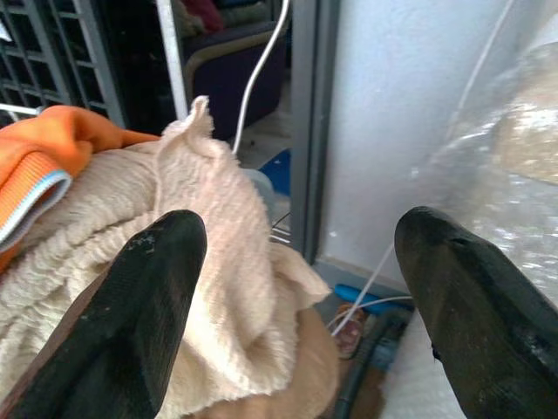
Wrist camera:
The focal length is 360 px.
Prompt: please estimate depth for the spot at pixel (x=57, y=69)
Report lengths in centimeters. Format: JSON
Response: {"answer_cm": 105.9}

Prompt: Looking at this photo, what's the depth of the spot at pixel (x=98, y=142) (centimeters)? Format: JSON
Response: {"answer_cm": 20.5}

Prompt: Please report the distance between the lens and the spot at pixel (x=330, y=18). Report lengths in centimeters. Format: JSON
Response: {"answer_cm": 66.3}

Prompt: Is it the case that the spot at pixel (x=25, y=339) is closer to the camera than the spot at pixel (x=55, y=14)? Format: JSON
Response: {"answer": true}

